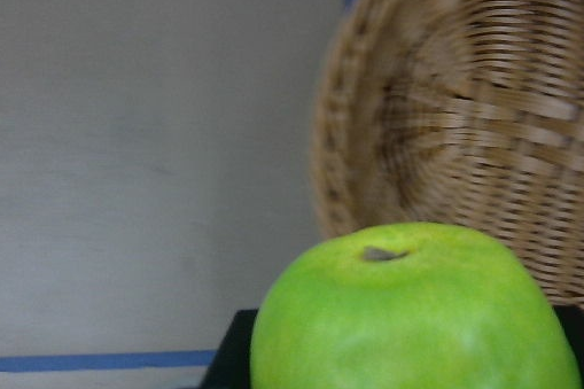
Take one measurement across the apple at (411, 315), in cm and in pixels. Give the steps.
Physical span ≈ 7.1 cm
Endpoints: (257, 315), (555, 315)
Span in the image = 555 − 257 = 298 px
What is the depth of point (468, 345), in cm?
11.0
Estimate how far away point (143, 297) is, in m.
0.309
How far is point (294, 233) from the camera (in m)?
0.313
